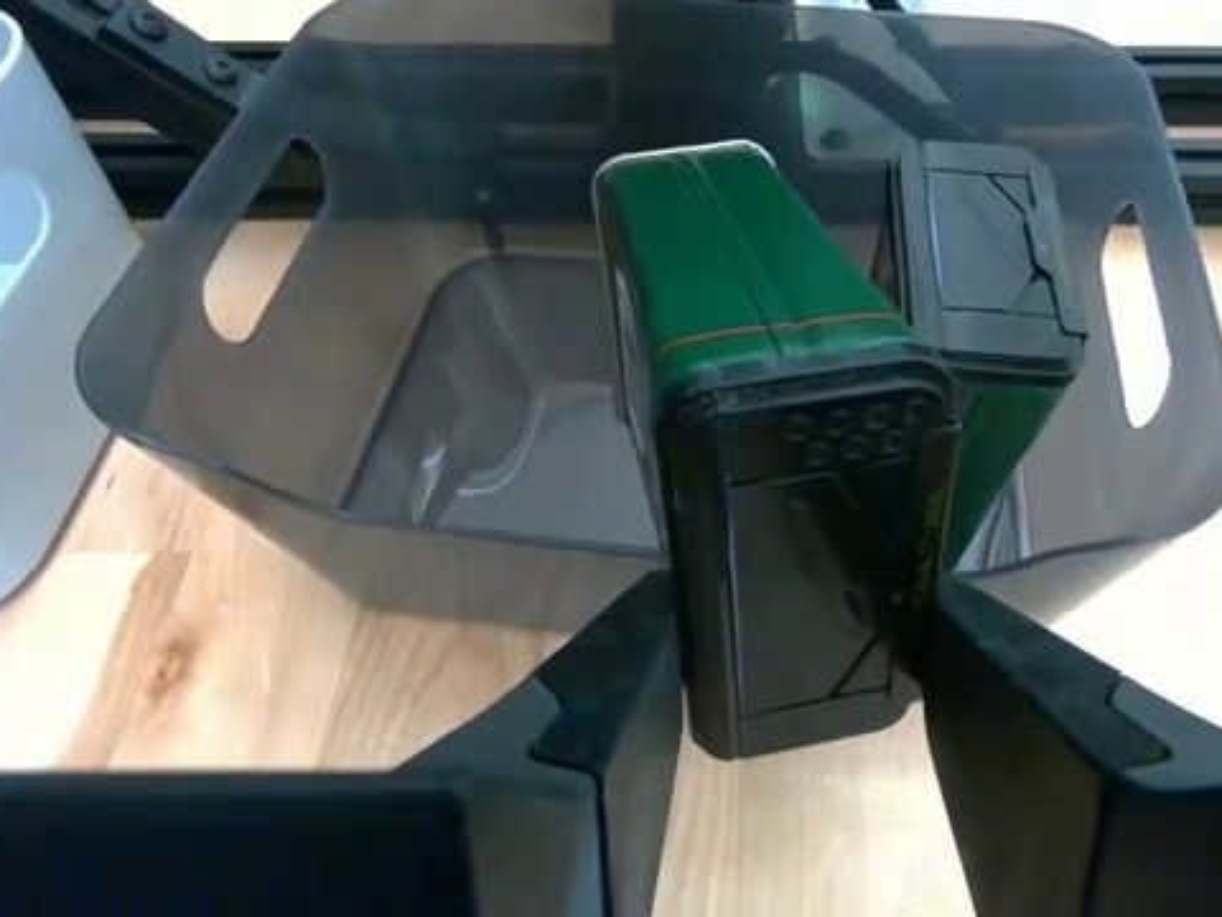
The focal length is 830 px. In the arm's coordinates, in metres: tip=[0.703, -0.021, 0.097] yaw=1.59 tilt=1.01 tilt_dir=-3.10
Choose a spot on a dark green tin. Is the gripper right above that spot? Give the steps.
Dark green tin: at (757, 306)
Where the gripper would land: (801, 603)
Offset right in the picture ≈ -0.006 m
Offset up in the picture ≈ 0.013 m
Picture right, in the arm's axes = (cos(yaw), sin(yaw)) = (cos(1.59), sin(1.59)) = (-0.019, 1.000)
Picture up, in the arm's axes = (-sin(yaw), cos(yaw)) = (-1.000, -0.019)
Move = offset right × picture right + offset up × picture up = -0.006 × (-0.019, 1.000) + 0.013 × (-1.000, -0.019) = (-0.013, -0.006) m
Goal = tip + move = (0.703, -0.021) + (-0.013, -0.006) = (0.690, -0.027) m
Length of the move = √((-0.013)² + (-0.006)²) = 0.014 m
Lined up (within 0.02 m)? 0.014 < 0.02, so yes
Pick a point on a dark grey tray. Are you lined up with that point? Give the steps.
Dark grey tray: at (238, 485)
Where the gripper would land: (801, 603)
Offset right in the picture ≈ -0.095 m
Offset up in the picture ≈ 0.032 m
Picture right, in the arm's axes = (cos(yaw), sin(yaw)) = (cos(1.59), sin(1.59)) = (-0.019, 1.000)
Picture up, in the arm's axes = (-sin(yaw), cos(yaw)) = (-1.000, -0.019)
Move = offset right × picture right + offset up × picture up = -0.095 × (-0.019, 1.000) + 0.032 × (-1.000, -0.019) = (-0.030, -0.096) m
Goal = tip + move = (0.703, -0.021) + (-0.030, -0.096) = (0.673, -0.117) m
Length of the move = √((-0.030)² + (-0.096)²) = 0.101 m
Lined up (within 0.02 m)? 0.101 ≥ 0.02, so no
